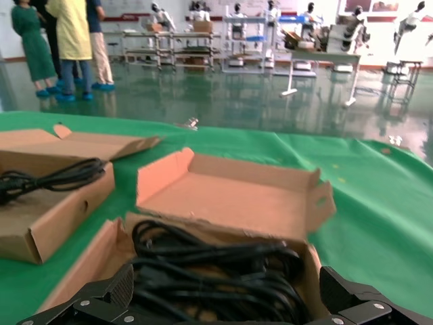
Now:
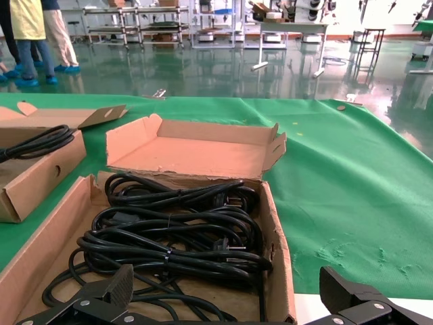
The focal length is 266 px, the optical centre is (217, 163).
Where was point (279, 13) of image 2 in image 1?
[311, 42]
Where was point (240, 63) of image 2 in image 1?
[268, 89]
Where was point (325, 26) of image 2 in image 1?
[359, 56]
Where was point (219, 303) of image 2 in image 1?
out of view
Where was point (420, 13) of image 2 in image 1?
out of view
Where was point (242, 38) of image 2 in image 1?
[272, 64]
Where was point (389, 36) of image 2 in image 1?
[424, 68]
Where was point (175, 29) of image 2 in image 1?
[207, 53]
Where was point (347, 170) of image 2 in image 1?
[400, 231]
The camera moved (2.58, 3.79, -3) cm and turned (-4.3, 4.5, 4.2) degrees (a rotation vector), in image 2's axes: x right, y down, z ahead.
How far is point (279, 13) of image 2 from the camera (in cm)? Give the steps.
Same point in image 1: (311, 42)
Lens distortion: small
Without the rotation = (311, 42) rotated by (4.3, -4.5, -4.2) degrees = (281, 14)
Disparity in x = 281 - 279 = 2 px, too small to triangulate
Estimated depth ~ 296.9 cm
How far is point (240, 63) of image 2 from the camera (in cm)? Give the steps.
Same point in image 1: (268, 89)
Lens distortion: small
Without the rotation = (268, 89) rotated by (4.3, -4.5, -4.2) degrees = (241, 65)
Disparity in y = 65 - 63 = 2 px, too small to triangulate
Estimated depth ~ 388.1 cm
